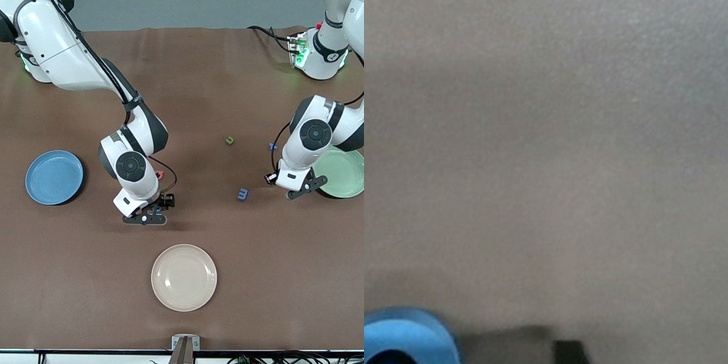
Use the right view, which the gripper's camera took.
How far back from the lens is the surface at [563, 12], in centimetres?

Close to 15.1 cm.

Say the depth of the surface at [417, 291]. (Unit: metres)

Somewhere near 0.161 m.

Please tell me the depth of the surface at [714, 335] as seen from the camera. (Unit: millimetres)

The surface at [714, 335] sits about 171 mm away.

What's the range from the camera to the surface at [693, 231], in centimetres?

Its depth is about 16.5 cm.

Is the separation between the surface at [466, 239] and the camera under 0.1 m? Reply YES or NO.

NO

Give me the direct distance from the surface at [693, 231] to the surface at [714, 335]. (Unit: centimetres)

I'd say 2.8 cm.

